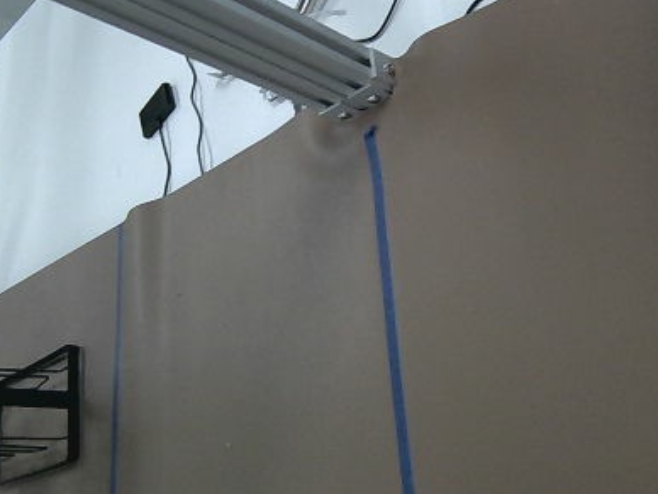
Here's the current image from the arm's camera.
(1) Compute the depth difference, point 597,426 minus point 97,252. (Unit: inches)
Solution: Estimated -19.5 inches.
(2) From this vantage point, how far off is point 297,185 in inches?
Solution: Looks like 26.3 inches.
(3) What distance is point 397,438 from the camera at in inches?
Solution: About 21.1 inches from the camera.
